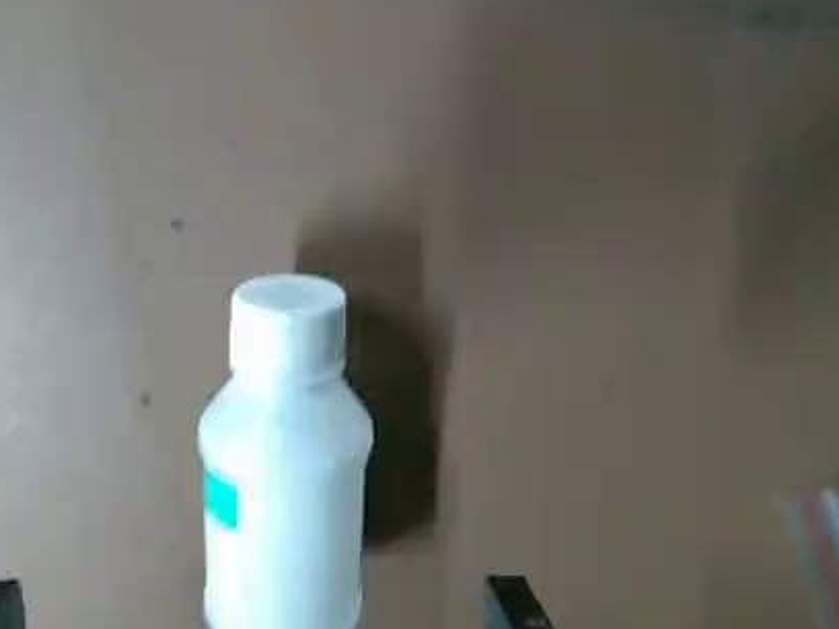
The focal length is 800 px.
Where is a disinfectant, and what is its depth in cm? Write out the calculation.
Location: (286, 521)
Edges: (204, 469), (365, 469)
Size in pixels = 365 − 204 = 161 px
True size ≈ 4.1 cm
Distance = focal length × true size ÷ size in pixels = 800 × 4.1 ÷ 161 = 20.4 cm
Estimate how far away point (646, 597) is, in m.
0.240
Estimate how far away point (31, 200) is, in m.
0.221
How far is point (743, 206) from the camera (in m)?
0.196
